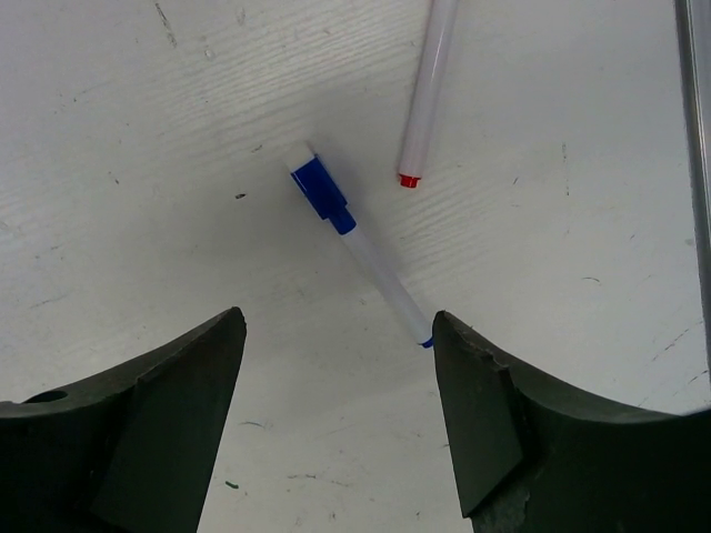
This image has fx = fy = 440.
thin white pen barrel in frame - yes
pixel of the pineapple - not found
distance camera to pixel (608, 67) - 17.8 cm
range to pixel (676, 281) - 21.7 cm
